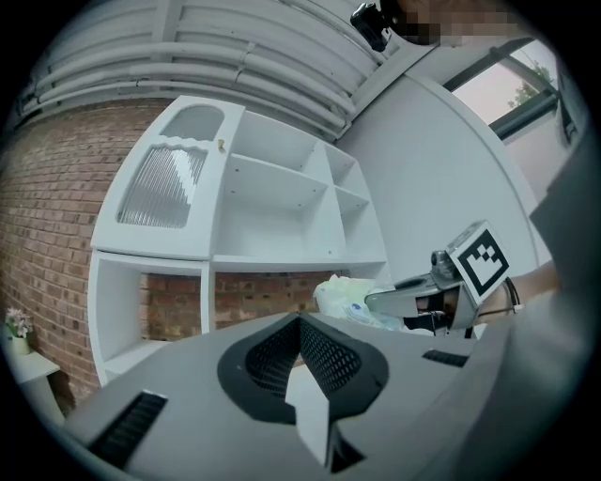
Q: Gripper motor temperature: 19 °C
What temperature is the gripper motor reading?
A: The gripper motor is reading 19 °C.
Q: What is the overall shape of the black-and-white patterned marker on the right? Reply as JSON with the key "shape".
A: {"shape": "square"}
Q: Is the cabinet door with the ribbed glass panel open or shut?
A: It looks shut
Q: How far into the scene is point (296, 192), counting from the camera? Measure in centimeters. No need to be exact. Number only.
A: 59
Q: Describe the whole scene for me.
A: A wide fisheye view shows a white cabinet with shelves standing against a brick wall, under a white ceiling with pipes. A gripper with dark textured pads is in the foreground, and another device with a black-and-white marker is on the right beside a pale plastic bag. A potted plant with flowers sits at the far left, and a window is at the upper right.
